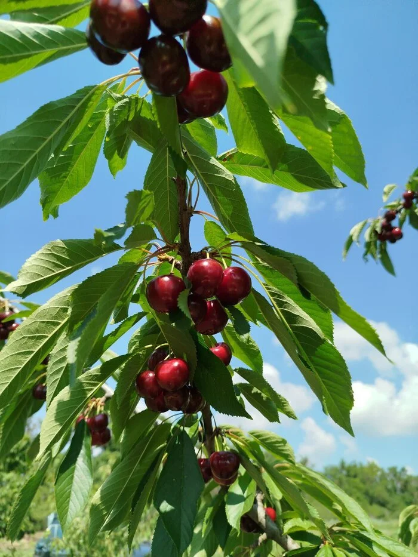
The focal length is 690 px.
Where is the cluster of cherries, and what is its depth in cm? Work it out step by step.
Location: (201, 293)
Opposite edges: (147, 298), (250, 289)
Apparent size = √((250 - 147)² + (298 - 289)²) = 103 px
True size ≈ 6.4 cm
Distance from the camera = focal length × true size / apparent size = 690 × 6.4 / 103 = 42.9 cm
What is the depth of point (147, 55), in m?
0.339
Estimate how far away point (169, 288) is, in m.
0.425
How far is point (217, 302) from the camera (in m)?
0.452
